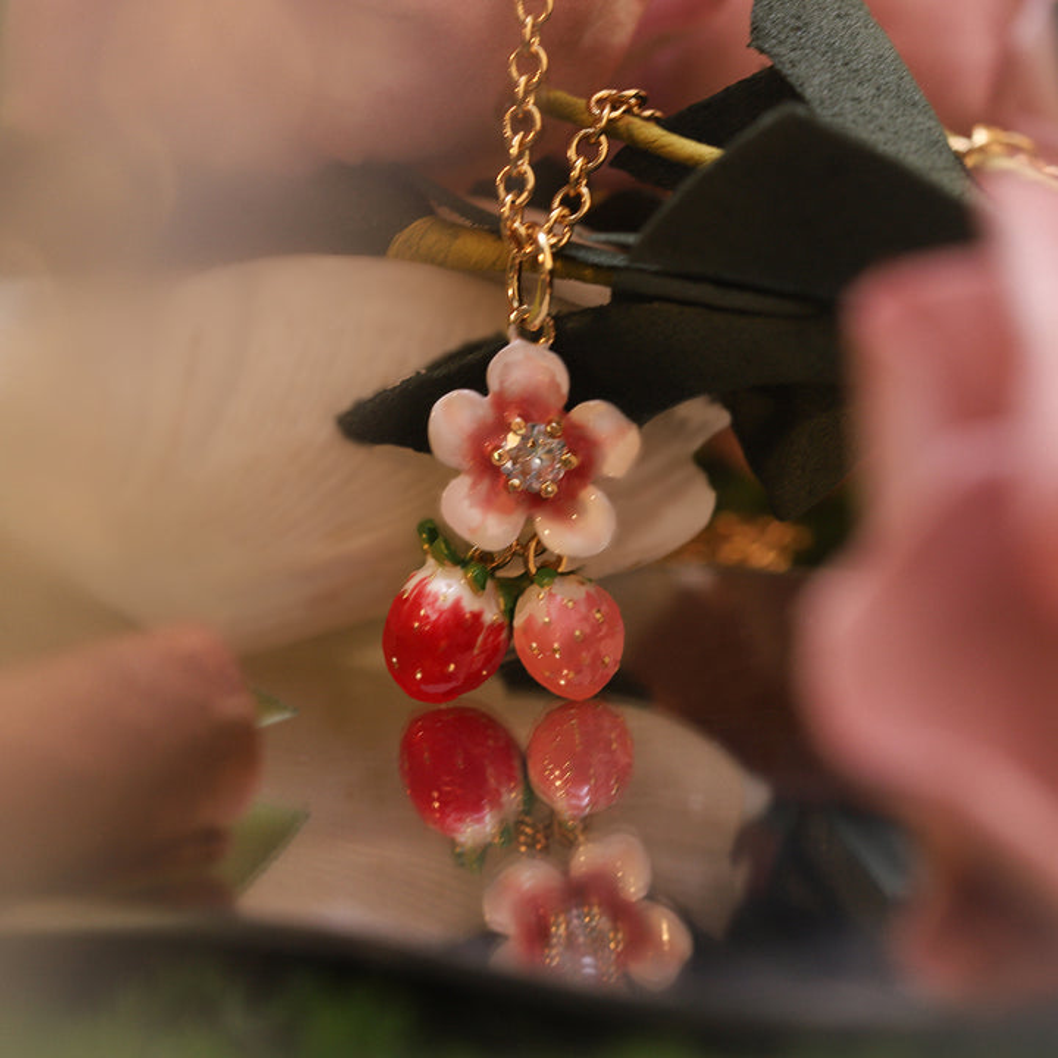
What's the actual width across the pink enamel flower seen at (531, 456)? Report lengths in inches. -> approx. 0.5 in
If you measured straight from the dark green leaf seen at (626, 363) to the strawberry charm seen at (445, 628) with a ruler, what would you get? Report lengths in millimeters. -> approx. 18 mm
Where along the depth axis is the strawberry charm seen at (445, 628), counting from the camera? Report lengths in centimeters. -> approx. 8.3 cm
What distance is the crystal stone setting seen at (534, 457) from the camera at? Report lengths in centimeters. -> approx. 8.5 cm
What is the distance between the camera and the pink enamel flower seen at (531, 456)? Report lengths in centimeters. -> approx. 8.5 cm
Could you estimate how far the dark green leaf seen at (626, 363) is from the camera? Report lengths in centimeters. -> approx. 8.6 cm
